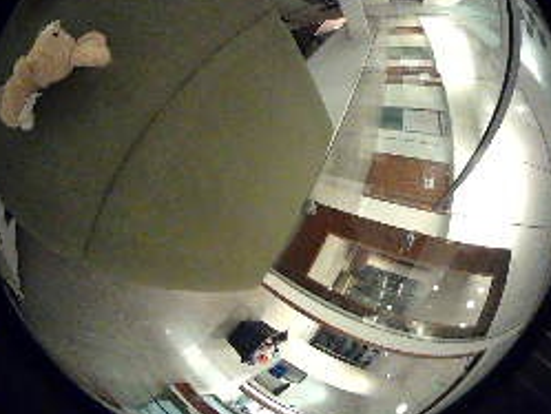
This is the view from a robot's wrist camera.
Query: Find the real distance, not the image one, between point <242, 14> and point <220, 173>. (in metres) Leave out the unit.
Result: 0.369
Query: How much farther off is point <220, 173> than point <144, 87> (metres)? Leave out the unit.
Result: 0.168
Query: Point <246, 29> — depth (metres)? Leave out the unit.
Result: 0.219
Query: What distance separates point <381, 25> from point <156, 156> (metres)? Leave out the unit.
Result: 6.154
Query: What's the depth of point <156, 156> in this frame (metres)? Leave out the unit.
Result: 0.223
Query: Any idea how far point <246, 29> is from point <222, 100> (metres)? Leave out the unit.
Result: 0.187
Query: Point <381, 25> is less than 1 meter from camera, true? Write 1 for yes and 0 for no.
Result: 0
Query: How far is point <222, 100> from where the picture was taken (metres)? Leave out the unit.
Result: 0.263
